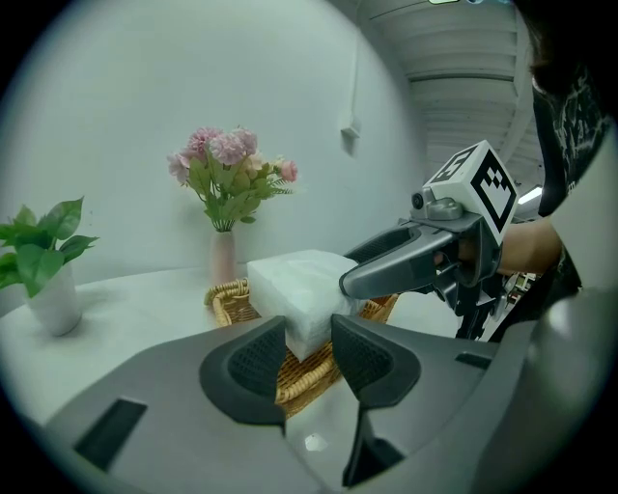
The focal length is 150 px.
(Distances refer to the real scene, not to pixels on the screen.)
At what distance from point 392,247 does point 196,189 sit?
0.303 m

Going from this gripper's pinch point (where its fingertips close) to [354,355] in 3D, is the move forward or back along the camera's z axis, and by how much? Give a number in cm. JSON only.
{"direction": "back", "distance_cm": 4.2}

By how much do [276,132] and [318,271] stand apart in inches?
17.70

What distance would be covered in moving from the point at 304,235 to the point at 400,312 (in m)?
0.407

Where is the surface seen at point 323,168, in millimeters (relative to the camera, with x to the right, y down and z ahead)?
(56, -303, 524)

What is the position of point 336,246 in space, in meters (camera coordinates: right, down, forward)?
(0.139, 0.000, 0.720)

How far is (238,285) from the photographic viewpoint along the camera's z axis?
0.169 m

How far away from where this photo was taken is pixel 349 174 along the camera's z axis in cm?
63.1

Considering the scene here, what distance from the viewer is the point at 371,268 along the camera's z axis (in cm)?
10.7

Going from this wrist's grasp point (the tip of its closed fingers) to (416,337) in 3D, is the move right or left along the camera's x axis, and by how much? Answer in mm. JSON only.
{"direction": "right", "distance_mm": 42}

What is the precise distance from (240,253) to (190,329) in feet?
0.881

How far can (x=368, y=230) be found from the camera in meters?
0.900

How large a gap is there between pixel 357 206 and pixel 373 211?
202 mm

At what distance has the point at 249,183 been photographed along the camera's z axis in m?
0.230

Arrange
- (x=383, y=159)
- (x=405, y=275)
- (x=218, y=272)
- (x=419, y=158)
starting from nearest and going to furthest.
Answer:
1. (x=405, y=275)
2. (x=218, y=272)
3. (x=383, y=159)
4. (x=419, y=158)

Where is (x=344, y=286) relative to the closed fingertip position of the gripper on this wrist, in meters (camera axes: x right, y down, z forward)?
(0.022, -0.020, 0.008)

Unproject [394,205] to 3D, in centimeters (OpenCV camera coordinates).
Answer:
(73.0, -35.3, 111.4)

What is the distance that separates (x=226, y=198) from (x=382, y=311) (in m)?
0.310

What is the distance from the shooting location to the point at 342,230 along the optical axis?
2.342 ft

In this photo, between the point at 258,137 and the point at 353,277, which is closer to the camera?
the point at 353,277

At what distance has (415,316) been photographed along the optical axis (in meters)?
0.308

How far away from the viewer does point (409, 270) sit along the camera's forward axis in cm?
9.5

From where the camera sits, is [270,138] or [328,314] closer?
[328,314]

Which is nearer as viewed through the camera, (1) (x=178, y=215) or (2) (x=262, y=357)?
(2) (x=262, y=357)

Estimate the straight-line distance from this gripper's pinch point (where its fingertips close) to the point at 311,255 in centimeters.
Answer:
6.8

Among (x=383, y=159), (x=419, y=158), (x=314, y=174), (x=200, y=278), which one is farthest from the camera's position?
(x=419, y=158)

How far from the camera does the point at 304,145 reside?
444 mm
